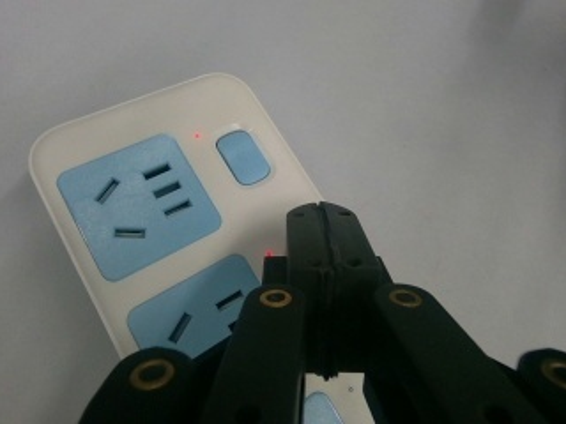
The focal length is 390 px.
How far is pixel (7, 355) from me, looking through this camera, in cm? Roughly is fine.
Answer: Looks like 11 cm.
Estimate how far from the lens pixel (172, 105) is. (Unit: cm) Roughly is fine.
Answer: About 12 cm.
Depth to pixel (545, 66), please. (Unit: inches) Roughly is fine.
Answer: 8 in, roughly.
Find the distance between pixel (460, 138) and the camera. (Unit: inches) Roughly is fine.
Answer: Somewhere near 7 in.
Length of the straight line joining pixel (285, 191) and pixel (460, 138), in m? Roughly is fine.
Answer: My estimate is 0.11 m.
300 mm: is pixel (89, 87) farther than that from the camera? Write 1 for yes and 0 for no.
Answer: 0
